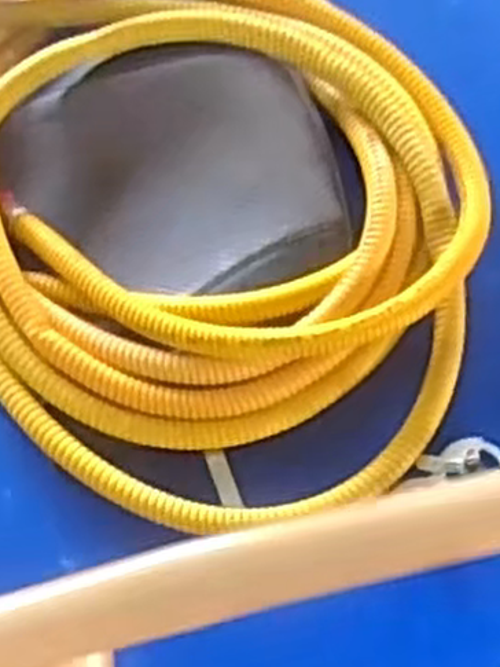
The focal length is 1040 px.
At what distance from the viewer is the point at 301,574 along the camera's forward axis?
298 millimetres

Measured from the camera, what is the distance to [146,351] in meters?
0.638

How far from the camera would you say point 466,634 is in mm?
585

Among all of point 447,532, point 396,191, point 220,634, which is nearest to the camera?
point 447,532

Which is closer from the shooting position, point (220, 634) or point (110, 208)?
point (220, 634)

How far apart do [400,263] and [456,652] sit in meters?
0.236

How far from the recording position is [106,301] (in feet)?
2.121

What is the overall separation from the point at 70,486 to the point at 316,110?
28.9 cm

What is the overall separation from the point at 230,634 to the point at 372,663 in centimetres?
8.5

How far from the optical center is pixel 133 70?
0.705 m

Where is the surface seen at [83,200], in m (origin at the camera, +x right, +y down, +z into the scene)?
(-0.109, -0.085, 0.702)

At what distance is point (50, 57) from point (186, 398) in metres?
0.246

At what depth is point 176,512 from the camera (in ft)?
2.045

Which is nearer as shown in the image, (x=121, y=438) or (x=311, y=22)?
(x=121, y=438)

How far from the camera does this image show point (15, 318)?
25.34 inches

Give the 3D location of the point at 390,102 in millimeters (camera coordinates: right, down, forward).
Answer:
(89, -143, 694)

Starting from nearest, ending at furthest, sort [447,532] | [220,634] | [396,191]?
1. [447,532]
2. [220,634]
3. [396,191]

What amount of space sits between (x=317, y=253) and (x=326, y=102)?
0.377 ft

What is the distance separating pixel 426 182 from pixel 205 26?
0.178 metres

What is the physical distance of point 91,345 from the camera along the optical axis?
25.25 inches

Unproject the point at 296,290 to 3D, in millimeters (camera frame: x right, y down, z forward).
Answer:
(28, -24, 642)

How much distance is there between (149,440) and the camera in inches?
25.19
